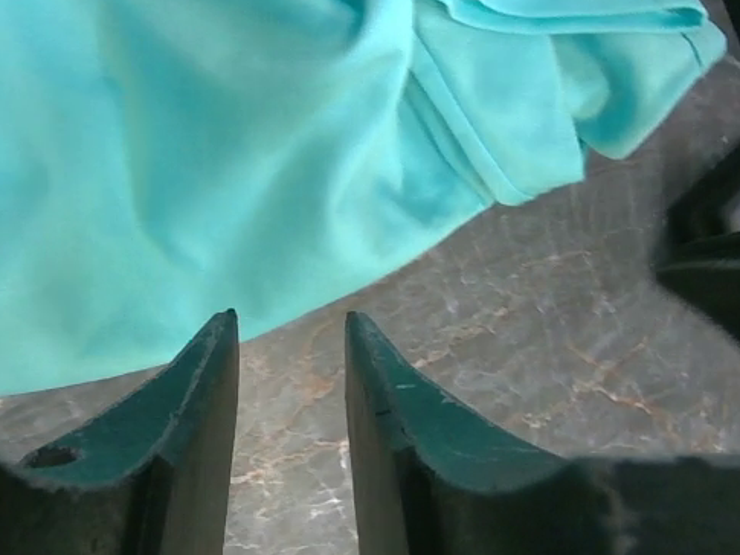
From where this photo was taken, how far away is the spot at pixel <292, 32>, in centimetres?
Approximately 17 centimetres
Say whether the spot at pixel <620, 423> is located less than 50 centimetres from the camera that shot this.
Yes
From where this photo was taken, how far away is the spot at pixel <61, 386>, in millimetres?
Approximately 183 millimetres
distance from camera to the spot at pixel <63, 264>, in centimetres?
Approximately 18 centimetres
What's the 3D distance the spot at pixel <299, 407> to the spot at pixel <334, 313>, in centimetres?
Approximately 4 centimetres
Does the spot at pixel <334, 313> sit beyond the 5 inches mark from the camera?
Yes
